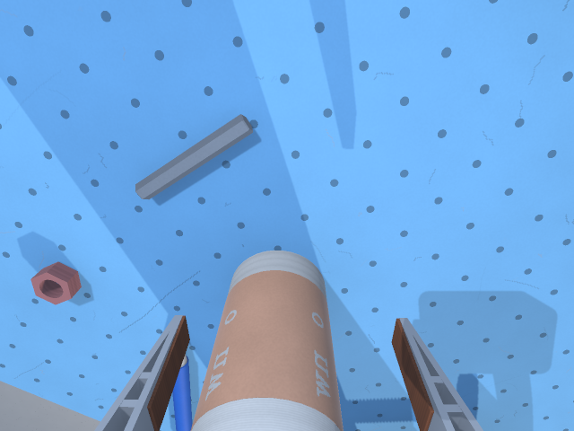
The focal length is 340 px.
Prompt: Estimate the gripper-frame move that brings the fingertips to the spot at pixel (387, 382).
(A) 0.05m to the left, 0.07m up, 0.03m forward (B) 0.05m to the left, 0.07m down, 0.03m forward (C) 0.05m to the right, 0.07m down, 0.03m forward (D) 0.05m to the right, 0.07m up, 0.03m forward
Response: C

Prompt: How far must I translate sideways so my jaws align with the driver bit at pixel (195, 157)?
(A) 0.04m to the left (B) 0.04m to the right
Response: A

Prompt: With 0.01m more along my pointing direction, would I still be short of the pen at pixel (183, 399)?
(A) No (B) Yes
Response: B

Prompt: Which would be closer to the fingertips, the spot at pixel (7, 179) or the bottle at pixel (272, 352)?
(A) the spot at pixel (7, 179) (B) the bottle at pixel (272, 352)
Response: B

Prompt: The nut at pixel (54, 289): how far in front of the fingers, along the direction the hand points?
(A) 0.03m (B) 0.05m
Response: A

